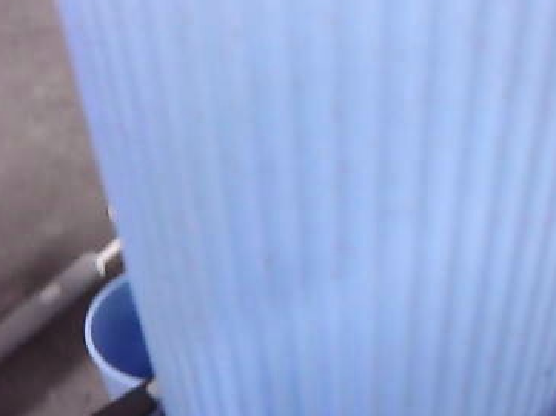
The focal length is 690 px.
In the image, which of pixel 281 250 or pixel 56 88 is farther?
pixel 56 88

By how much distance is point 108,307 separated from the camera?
37.8cm

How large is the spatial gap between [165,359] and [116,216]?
0.059ft

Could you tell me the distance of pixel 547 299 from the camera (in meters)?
0.069

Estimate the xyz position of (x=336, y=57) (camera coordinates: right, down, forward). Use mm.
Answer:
(5, -12, 54)

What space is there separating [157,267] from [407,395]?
0.095 feet

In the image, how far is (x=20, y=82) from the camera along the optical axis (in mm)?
694

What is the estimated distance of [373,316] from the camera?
65mm

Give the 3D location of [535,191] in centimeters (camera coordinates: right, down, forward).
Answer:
(2.3, -0.2, 6.1)

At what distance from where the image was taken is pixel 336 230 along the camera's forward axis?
61 millimetres

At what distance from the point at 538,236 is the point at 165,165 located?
0.035 metres

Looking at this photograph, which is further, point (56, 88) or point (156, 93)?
point (56, 88)

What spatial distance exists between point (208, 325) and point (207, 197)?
0.051 feet

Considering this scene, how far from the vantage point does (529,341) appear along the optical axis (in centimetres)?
7.2

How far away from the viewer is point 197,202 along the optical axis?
0.211 feet

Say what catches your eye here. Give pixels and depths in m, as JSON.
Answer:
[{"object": "brush handle", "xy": [48, 310], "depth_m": 0.478}]

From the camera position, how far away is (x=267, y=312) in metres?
0.067

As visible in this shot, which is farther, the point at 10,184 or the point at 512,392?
the point at 10,184
